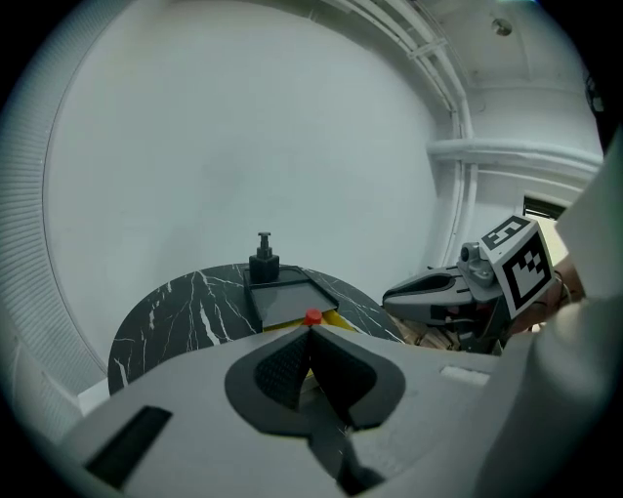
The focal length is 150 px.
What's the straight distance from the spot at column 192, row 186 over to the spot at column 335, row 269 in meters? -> 1.021 m
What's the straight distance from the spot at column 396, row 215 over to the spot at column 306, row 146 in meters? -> 1.038 m
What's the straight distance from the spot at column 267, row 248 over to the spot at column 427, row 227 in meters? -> 2.077 m
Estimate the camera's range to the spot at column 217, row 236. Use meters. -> 0.673 m
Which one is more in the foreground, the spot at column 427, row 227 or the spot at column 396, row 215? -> the spot at column 396, row 215
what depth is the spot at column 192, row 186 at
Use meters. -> 0.548 m
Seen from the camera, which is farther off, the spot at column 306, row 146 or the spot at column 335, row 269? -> the spot at column 335, row 269
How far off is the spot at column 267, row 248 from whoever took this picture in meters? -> 0.415 m
